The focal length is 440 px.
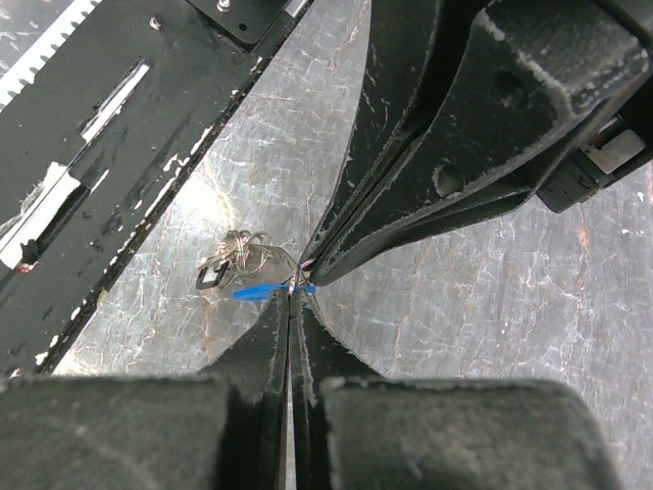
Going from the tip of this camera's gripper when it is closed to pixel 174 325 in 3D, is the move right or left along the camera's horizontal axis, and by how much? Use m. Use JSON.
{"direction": "left", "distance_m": 0.092}

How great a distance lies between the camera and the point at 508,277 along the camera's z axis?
40.5cm

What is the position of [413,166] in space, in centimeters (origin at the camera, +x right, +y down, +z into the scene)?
(2.1, -1.9, 11.2)

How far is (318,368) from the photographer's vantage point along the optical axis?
82 millimetres

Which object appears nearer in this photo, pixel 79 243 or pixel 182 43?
pixel 79 243

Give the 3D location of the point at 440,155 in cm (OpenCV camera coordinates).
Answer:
(2.6, -2.0, 10.3)

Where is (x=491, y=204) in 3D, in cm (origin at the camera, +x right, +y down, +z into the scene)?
(5.6, -1.4, 15.5)

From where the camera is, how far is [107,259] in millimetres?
286

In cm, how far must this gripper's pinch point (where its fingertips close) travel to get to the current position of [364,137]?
5.9

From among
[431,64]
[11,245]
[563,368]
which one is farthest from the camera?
[563,368]

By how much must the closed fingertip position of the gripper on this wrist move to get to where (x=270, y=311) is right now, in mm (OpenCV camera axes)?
(-2, 1, -30)

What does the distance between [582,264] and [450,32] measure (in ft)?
1.382

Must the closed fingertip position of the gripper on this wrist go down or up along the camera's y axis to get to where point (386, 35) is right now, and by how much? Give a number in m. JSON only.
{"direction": "up", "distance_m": 0.062}

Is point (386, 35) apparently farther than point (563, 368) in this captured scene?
No

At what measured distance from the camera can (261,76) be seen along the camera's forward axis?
344mm

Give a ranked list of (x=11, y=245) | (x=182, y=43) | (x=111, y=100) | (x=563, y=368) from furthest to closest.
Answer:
1. (x=563, y=368)
2. (x=182, y=43)
3. (x=111, y=100)
4. (x=11, y=245)

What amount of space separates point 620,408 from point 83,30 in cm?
55.7

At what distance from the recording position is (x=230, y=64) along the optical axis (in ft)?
1.095

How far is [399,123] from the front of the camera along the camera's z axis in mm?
109

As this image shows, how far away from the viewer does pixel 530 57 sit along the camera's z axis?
0.221 feet

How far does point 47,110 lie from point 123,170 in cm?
6.2

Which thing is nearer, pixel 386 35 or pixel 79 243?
pixel 386 35

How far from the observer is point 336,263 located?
153mm

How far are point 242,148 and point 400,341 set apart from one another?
0.642ft

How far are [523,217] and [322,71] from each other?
22.5 centimetres

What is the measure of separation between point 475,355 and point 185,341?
0.787ft

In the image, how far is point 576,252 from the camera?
0.438m
